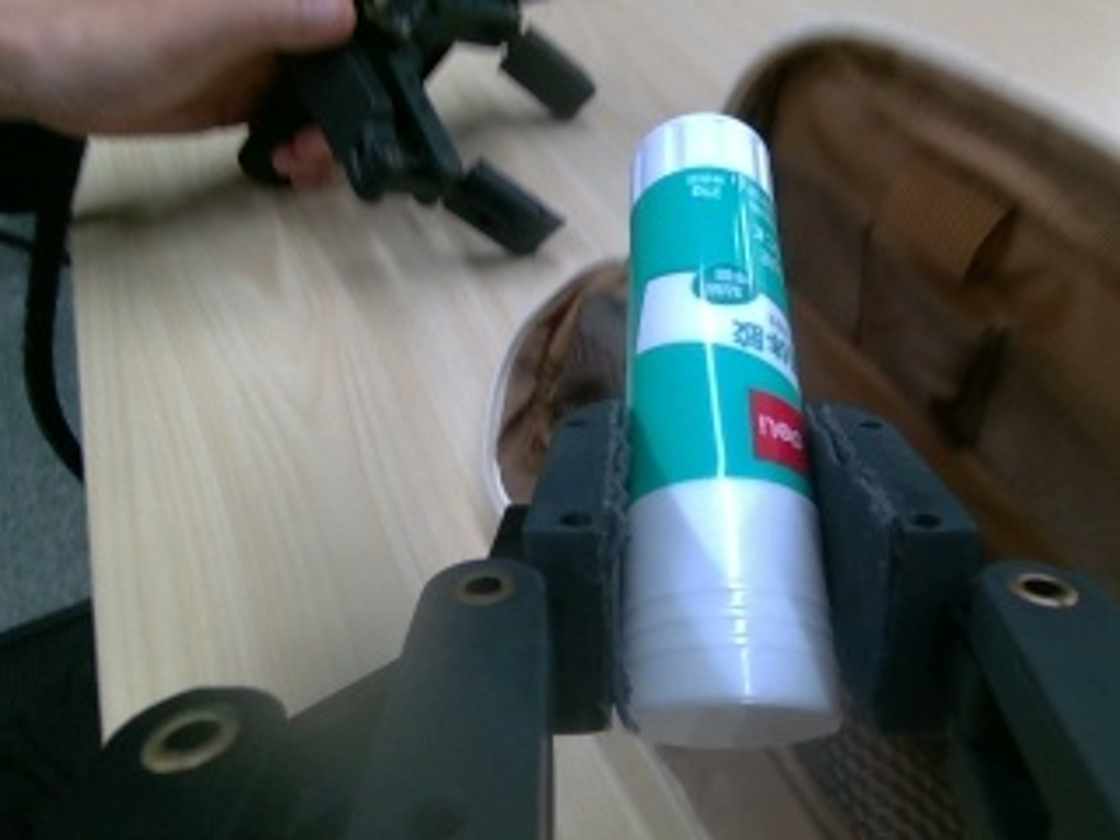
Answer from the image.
- Determine the physical width of the glue stick. Measure in mm.
= 23
- From this vantage point, how far off is the glue stick, in mm?
= 82
